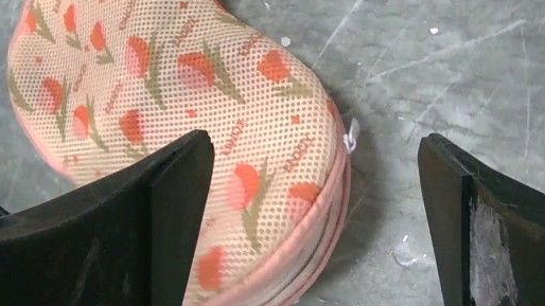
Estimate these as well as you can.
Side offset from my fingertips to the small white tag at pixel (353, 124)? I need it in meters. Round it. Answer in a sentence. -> The left/right displacement of the small white tag at pixel (353, 124) relative to the tool tip is 0.02 m to the right.
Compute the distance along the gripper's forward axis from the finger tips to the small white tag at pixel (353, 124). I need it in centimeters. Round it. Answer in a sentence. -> The remaining forward travel before the fingers are even with the small white tag at pixel (353, 124) is 8 cm.
